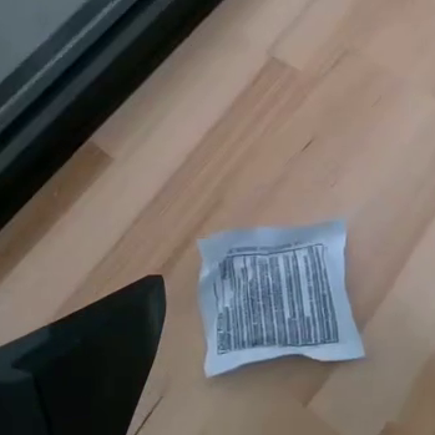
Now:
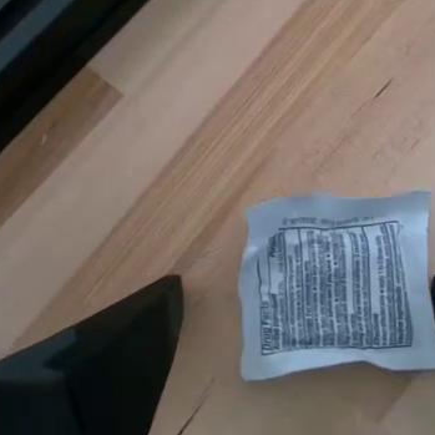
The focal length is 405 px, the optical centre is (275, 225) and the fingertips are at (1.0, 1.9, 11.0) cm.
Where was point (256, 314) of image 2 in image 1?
[214, 323]
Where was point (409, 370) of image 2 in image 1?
[335, 361]
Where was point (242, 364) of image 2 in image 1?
[205, 362]
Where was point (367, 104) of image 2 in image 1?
[297, 154]
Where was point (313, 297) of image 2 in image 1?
[257, 307]
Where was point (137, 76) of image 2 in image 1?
[126, 144]
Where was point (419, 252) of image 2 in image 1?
[338, 266]
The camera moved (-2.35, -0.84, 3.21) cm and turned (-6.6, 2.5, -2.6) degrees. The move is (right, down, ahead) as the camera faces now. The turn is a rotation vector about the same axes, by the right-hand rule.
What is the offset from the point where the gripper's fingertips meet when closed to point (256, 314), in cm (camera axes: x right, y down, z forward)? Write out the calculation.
In image 1: (214, 323)
Lens distortion: small
Corrected for the turn = (214, 323) rotated by (6.6, -2.5, 2.6) degrees = (194, 272)
Parallax in x = 194 − 256 = -62 px
Pixels from centre = 194 − 275 = -81 px
Depth = (focal length × move right − pixels from centre × move ahead) ÷ parallax = (405 × (-2.35) − (-81) × 3.21) ÷ (-62) = (-951.75 − (-260.01)) ÷ (-62) = -691.74 ÷ (-62) = 11.2 cm
Right of the camera = (x − centre x) × depth ÷ focal length = (256 − 275) × 11.2 ÷ 405 = -0.5 cm
Down from the camera = (y − centre y) × depth ÷ focal length = (314 − 225) × 11.2 ÷ 405 = 2.5 cm
Offset = (right, down, depth) − fingertips = (-0.5, 2.5, 11.2) − (1.0, 1.9, 11.0) = (-1.5, 0.6, 0.2) cm
Between the fingers? yes
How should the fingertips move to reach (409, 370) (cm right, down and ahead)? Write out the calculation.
In image 1: (335, 361)
Lens distortion: small
Corrected for the turn = (335, 361) rotated by (6.6, -2.5, 2.6) degrees = (310, 312)
Parallax in x = 310 − 409 = -99 px
Pixels from centre = 310 − 275 = 35 px
Depth = (focal length × move right − pixels from centre × move ahead) ÷ parallax = (405 × (-2.35) − 35 × 3.21) ÷ (-99) = (-951.75 − 112.35) ÷ (-99) = -1064.1 ÷ (-99) = 10.7 cm
Right of the camera = (x − centre x) × depth ÷ focal length = (409 − 275) × 10.7 ÷ 405 = 3.5 cm
Down from the camera = (y − centre y) × depth ÷ focal length = (370 − 225) × 10.7 ÷ 405 = 3.8 cm
Offset = (right, down, depth) − fingertips = (3.5, 3.8, 10.7) − (1.0, 1.9, 11.0) = (2.5, 1.9, -0.3) cm
Between the fingers? maybe
